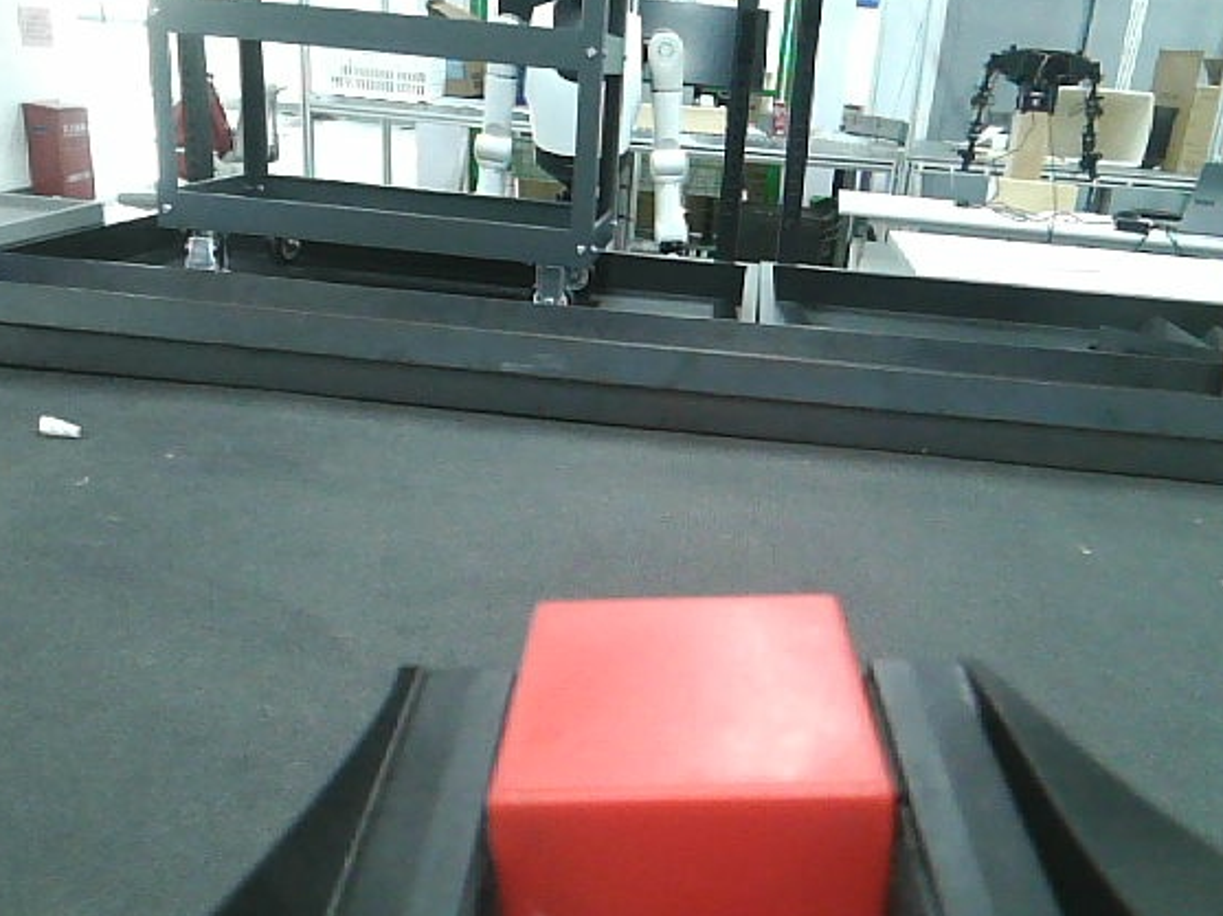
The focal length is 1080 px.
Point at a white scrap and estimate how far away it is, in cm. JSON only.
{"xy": [58, 427], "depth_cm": 87.9}
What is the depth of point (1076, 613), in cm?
72.1
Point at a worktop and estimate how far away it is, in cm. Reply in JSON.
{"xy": [1074, 543], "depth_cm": 82.5}
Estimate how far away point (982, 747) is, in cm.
9.5
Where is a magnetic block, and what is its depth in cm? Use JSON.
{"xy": [694, 818], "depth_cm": 8.8}
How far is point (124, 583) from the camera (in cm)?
66.2
